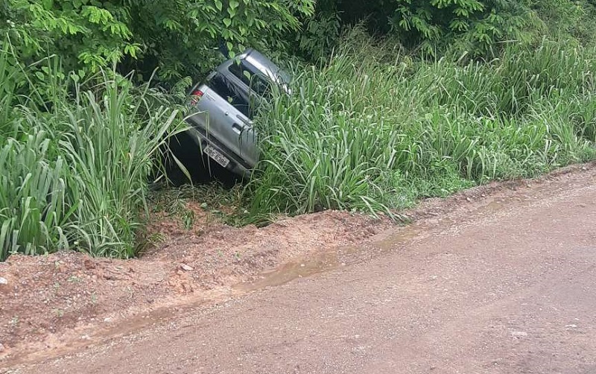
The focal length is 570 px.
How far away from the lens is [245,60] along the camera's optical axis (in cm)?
699

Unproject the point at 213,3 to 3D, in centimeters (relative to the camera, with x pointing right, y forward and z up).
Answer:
(-89, 602, 194)

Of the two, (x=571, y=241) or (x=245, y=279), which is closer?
(x=245, y=279)

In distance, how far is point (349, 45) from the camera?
8.58 metres

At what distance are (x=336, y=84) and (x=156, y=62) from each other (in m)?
2.20

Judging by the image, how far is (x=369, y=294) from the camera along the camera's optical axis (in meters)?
3.91

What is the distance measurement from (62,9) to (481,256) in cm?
439

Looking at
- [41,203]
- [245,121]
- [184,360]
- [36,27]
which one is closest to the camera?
[184,360]

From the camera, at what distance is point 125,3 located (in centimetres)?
596

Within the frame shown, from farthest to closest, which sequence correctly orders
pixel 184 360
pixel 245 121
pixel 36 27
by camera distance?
pixel 245 121 > pixel 36 27 > pixel 184 360

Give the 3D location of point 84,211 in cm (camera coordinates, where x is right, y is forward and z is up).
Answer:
(-156, 416, -18)

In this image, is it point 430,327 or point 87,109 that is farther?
point 87,109

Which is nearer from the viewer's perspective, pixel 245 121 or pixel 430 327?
pixel 430 327

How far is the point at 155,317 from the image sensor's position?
140 inches

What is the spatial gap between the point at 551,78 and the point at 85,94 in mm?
7174

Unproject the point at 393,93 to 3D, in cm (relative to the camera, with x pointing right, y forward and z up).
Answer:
(124, 739, 121)

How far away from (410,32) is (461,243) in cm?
602

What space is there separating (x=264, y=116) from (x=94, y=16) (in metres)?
1.99

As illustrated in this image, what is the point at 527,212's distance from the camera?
18.6 ft

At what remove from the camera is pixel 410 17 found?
9.50 m

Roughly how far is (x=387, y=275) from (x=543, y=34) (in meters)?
7.94

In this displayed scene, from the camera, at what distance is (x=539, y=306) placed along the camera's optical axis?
147 inches

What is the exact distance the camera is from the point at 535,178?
6.76 meters
